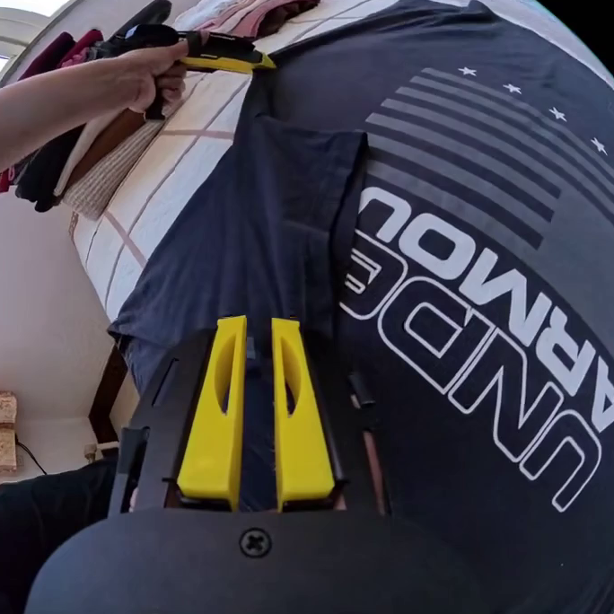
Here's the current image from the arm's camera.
Prompt: How far away from the viewer does the spot at 77,376 sit? Give it in centimeters. Roughly is fine. Answer in a sentence.
Response: The camera sees the spot at 77,376 at a depth of 95 cm.

Prompt: Determine whether the spot at 437,344 is positioned farther from the camera than the spot at 136,313. Write 1 for yes and 0 for no.
Response: 0

Prompt: Tell me if the spot at 327,258 is nearer to the camera than 38 cm. Write 1 for yes and 0 for no.
Response: 1

Prompt: From this vantage point, how far off is the spot at 85,486? Give it in centimeters. Roughly is fine. Answer in a sentence.
Response: The depth of the spot at 85,486 is 21 cm.

Prompt: What's the depth to the spot at 418,272? Give it in centimeters. Roughly is fine. Answer in a sentence.
Response: The z-distance from the camera to the spot at 418,272 is 14 cm.

